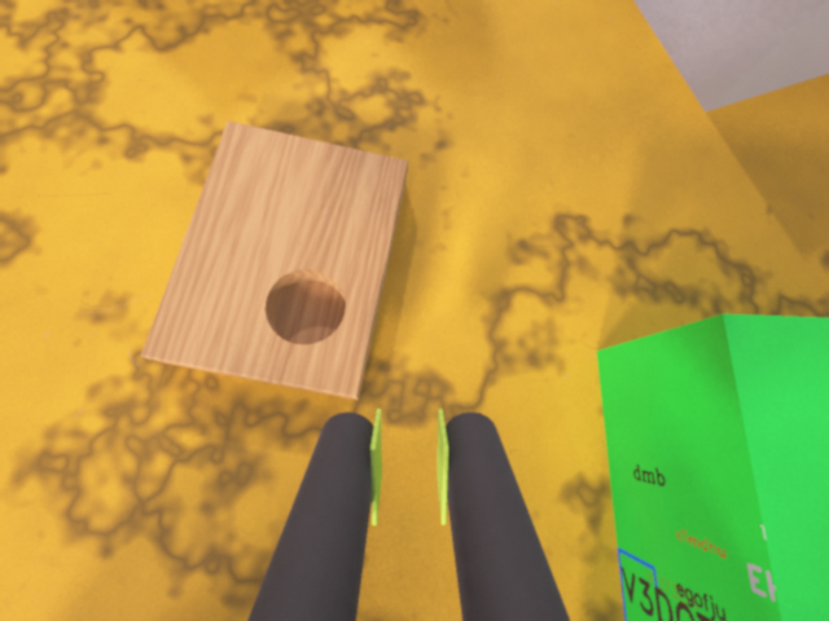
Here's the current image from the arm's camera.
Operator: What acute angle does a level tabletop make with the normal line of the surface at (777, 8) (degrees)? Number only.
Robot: 0
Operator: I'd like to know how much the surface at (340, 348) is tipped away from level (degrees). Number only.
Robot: 0
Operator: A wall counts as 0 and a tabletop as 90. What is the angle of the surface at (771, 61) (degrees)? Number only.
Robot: 0
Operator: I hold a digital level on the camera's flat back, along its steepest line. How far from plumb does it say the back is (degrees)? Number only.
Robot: 74
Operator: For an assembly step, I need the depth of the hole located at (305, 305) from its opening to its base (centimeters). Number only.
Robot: 1.1
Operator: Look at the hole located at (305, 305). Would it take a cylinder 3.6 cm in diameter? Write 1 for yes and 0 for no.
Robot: 0
